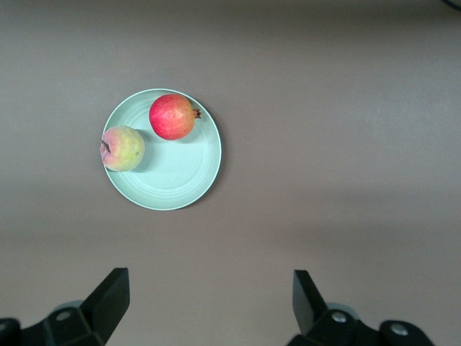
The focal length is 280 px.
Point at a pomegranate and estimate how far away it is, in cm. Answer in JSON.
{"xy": [171, 114], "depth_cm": 46.3}
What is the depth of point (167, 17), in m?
0.52
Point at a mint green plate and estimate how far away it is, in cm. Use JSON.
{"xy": [176, 171], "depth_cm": 54.5}
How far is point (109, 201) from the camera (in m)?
0.56
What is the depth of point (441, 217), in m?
0.54
